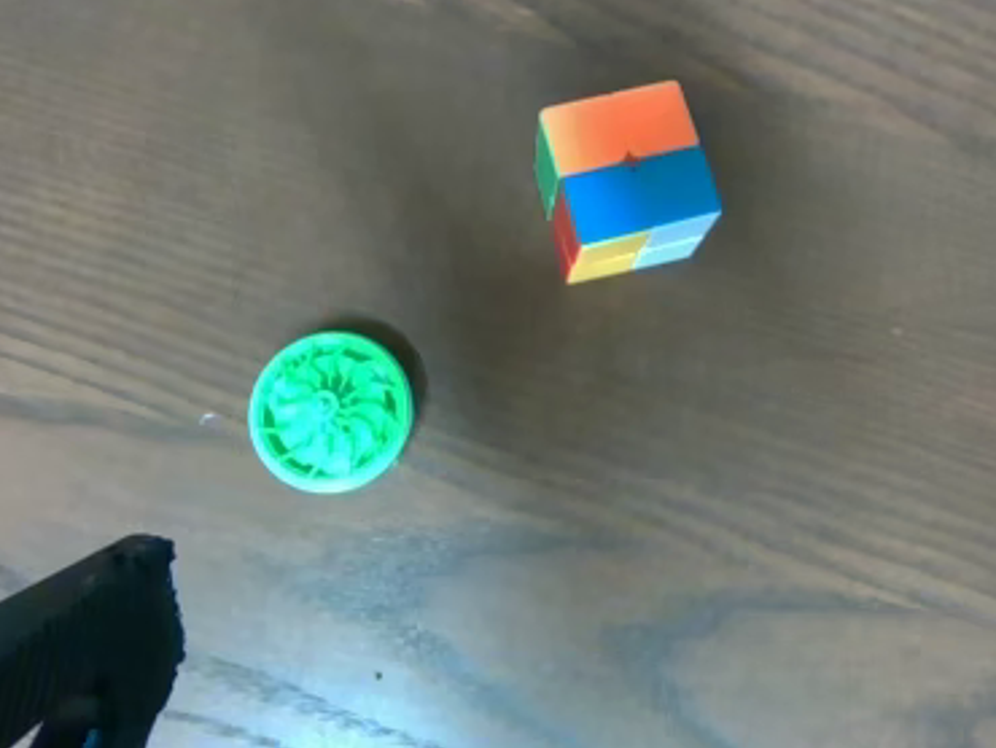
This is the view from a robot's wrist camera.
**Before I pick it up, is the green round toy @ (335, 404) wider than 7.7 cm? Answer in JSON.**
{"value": false}

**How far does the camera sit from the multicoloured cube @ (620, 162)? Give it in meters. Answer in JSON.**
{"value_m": 0.29}

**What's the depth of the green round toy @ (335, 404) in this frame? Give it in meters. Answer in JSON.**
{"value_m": 0.28}

